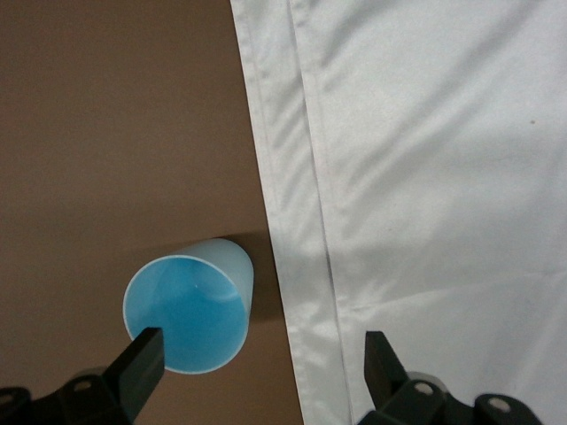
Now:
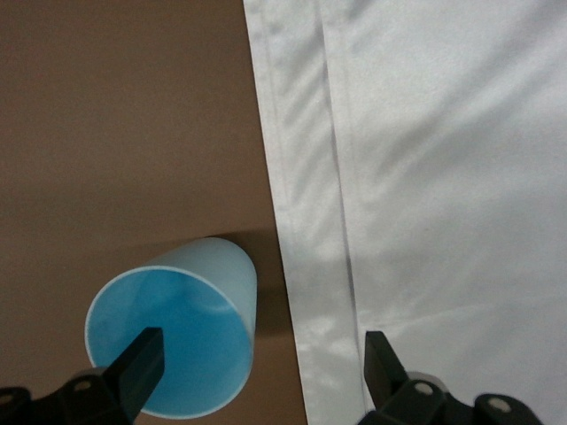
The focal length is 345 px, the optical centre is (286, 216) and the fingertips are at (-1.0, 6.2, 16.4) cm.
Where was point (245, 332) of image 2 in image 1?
[244, 313]
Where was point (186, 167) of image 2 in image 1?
[196, 182]
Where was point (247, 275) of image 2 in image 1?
[245, 267]
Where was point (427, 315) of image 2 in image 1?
[393, 300]
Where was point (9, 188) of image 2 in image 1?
[53, 202]
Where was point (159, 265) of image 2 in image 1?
[179, 253]
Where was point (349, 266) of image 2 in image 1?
[328, 260]
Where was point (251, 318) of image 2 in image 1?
[247, 303]
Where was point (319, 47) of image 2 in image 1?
[299, 87]
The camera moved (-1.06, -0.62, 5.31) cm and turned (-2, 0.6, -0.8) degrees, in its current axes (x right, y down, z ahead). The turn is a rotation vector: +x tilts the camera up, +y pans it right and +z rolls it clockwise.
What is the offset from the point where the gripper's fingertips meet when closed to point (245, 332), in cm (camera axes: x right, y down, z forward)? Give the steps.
Match in image 1: (244, 313)
Lens distortion: small
Without the rotation = (244, 313) rotated by (2, -0.6, 0.8) degrees = (239, 300)
Parallax in y = 300 − 332 = -32 px
Pixels from centre = 300 − 216 = 84 px
Depth = (focal length × move down − pixels from centre × move ahead) / parallax = (345 × (-0.62) − 84 × 5.31) / (-32) = (-213.9 − 446.04) / (-32) = -659.94 / (-32) = 20.6 cm
Right of the camera = (x − centre x) × depth / focal length = (245 − 286) × 20.6 / 345 = -2.4 cm
Down from the camera = (y − centre y) × depth / focal length = (332 − 216) × 20.6 / 345 = 6.9 cm
From the fingertips = (right, down, depth) − fingertips = (-2.4, 6.9, 20.6) − (-1.0, 6.2, 16.4) = (-1.4, 0.7, 4.2) cm
Between the fingers? no
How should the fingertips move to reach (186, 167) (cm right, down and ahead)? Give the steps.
Match in image 1: (196, 182)
Lens distortion: small
Without the rotation = (196, 182) rotated by (2, -0.6, 0.8) degrees = (192, 168)
Parallax in x = 192 − 186 = 6 px, too small to triangulate
Estimated depth ≈ 21.8 cm
Right of the camera = (x − centre x) × depth / focal length = (186 − 286) × 21.8 / 345 = -6.3 cm
Down from the camera = (y − centre y) × depth / focal length = (167 − 216) × 21.8 / 345 = -3.1 cm
From the fingertips = (right, down, depth) − fingertips = (-6.3, -3.1, 21.8) − (-1.0, 6.2, 16.4) = (-5.3, -9.3, 5.4) cm
Between the fingers? no
